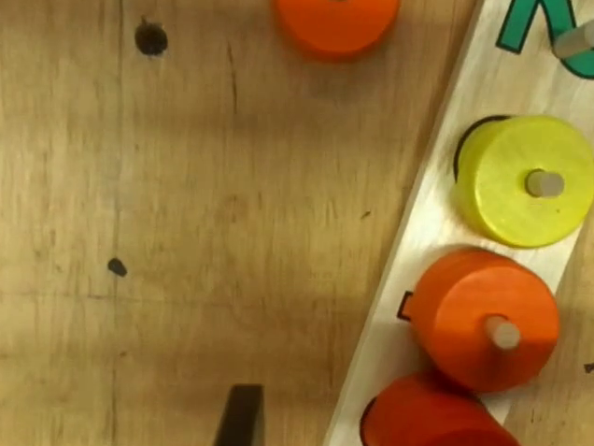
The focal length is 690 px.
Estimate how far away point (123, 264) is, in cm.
21.9
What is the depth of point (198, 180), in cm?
21.5
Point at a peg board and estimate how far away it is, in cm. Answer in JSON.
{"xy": [406, 251], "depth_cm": 21.3}
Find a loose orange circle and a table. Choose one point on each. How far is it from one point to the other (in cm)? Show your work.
Loose orange circle: pixel (338, 13), depth ≈ 19.8 cm
Table: pixel (1, 214), depth ≈ 21.3 cm
Difference across the image ≈ 11.8 cm
Depth difference = 21.3 − 19.8 = 1.5 cm
Total distance = √(difference across the image² + depth difference²) = √(11.8² + 1.5²) = 11.9 cm
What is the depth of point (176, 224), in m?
0.217
